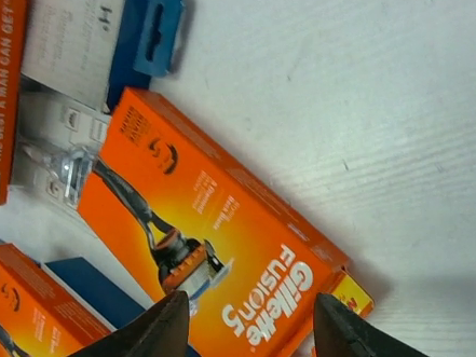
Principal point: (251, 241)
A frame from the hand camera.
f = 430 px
Q1. camera frame (x right, y down, z forward): where is the orange pack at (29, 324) relative to the fingertip point, in centimeters?
A1. (-15.3, 4.0, 14.8)

